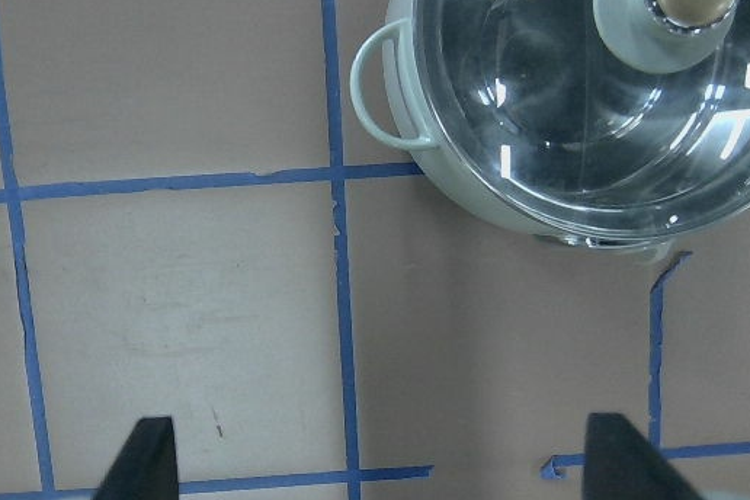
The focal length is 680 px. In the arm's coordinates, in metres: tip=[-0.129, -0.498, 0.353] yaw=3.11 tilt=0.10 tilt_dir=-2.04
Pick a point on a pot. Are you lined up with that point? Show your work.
Pot: at (585, 73)
Spot straight below the gripper: (337, 264)
Gap right in the image ~ 0.158 m
Gap up in the image ~ 0.128 m
Image right, in the arm's axes = (cos(yaw), sin(yaw)) = (cos(3.11), sin(3.11)) = (-1.000, 0.032)
Image up, in the arm's axes = (-sin(yaw), cos(yaw)) = (-0.032, -1.000)
Move = gap right * image right + gap up * image up = 0.158 * (-1.000, 0.032) + 0.128 * (-0.032, -1.000) = (-0.162, -0.123) m
Goal = tip + move = (-0.129, -0.498) + (-0.162, -0.123) = (-0.291, -0.621) m
Length of the move = sqrt((-0.162)**2 + (-0.123)**2) = 0.203 m
Lined up (within 0.02 m)? 0.203 >= 0.02, so no
